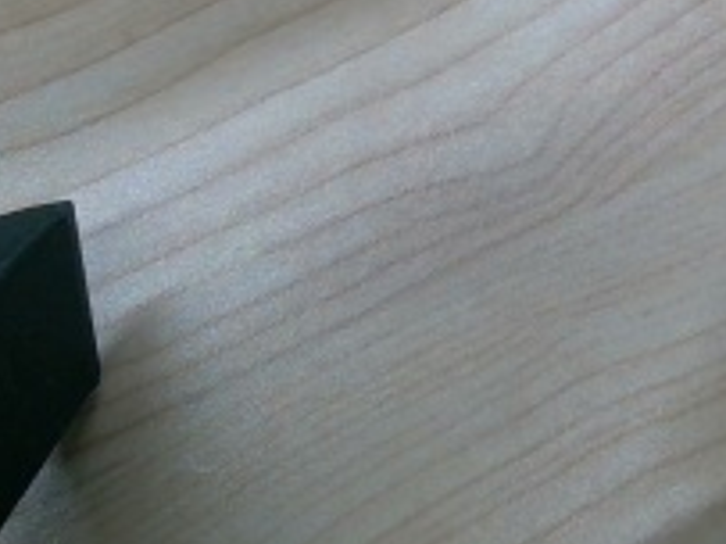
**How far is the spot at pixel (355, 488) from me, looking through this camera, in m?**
0.13 meters.

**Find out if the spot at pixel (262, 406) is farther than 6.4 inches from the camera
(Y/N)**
N.

